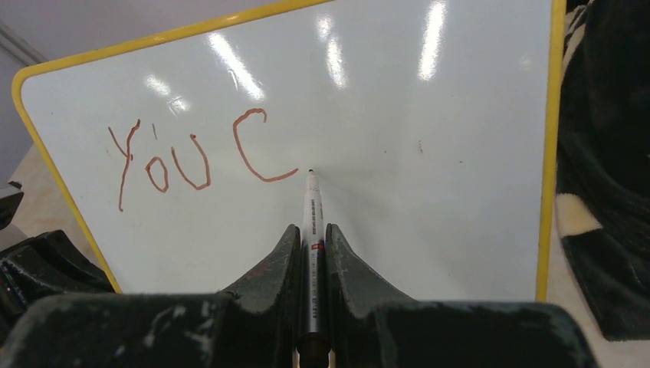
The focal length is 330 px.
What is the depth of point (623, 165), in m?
0.277
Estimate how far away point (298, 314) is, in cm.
9.7
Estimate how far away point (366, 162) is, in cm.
21.4
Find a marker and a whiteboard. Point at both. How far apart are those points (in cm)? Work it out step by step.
Marker: pixel (312, 345), depth ~ 8.8 cm
Whiteboard: pixel (382, 93), depth ~ 19.4 cm
Difference in the image plane ~ 10.3 cm
Depth difference = 19.4 - 8.8 = 10.6 cm
Distance = sqrt(difference in the image plane**2 + depth difference**2) = sqrt(10.3**2 + 10.6**2) = 14.8 cm
